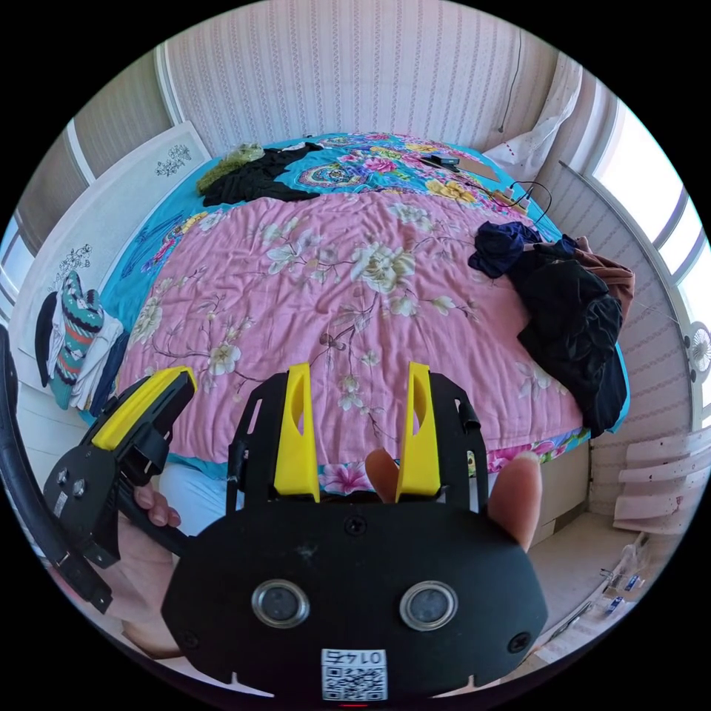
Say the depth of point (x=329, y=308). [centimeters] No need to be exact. 52
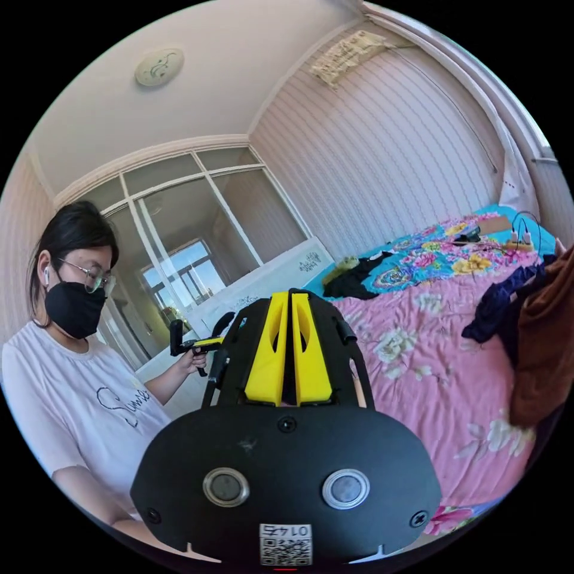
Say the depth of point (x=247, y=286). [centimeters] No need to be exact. 202
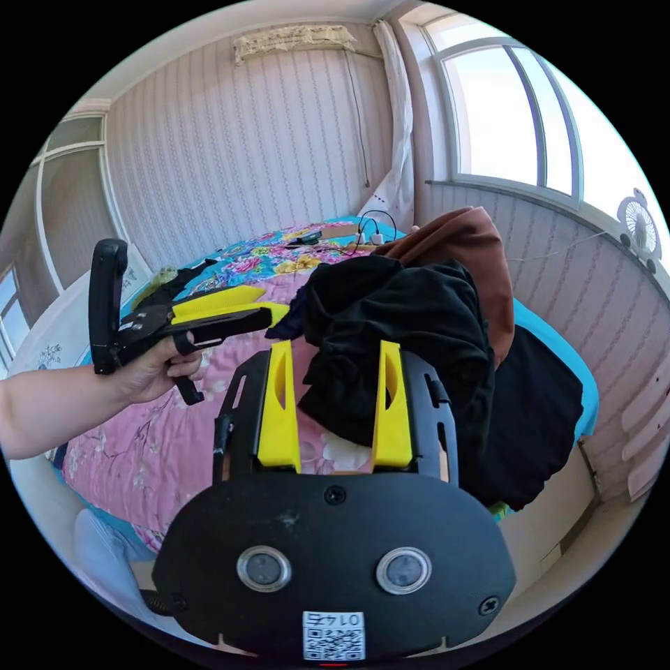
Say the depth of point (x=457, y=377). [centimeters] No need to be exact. 25
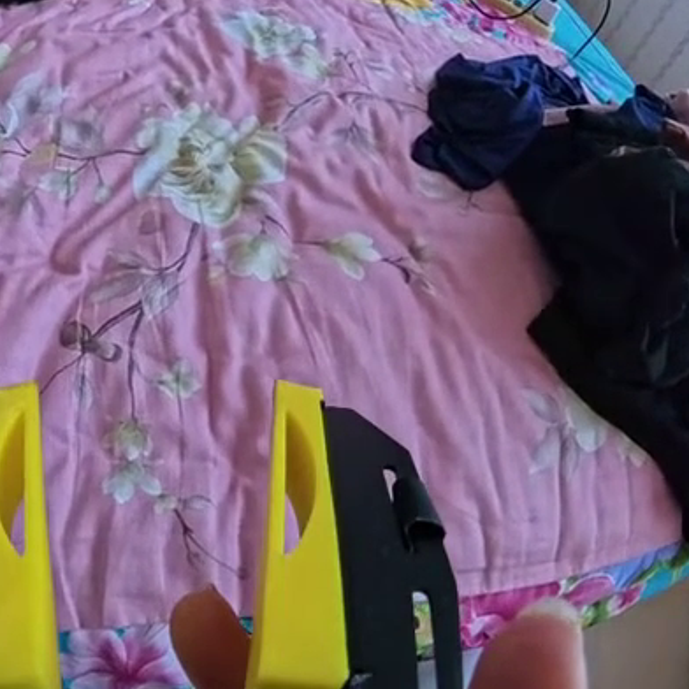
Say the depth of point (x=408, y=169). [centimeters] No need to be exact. 69
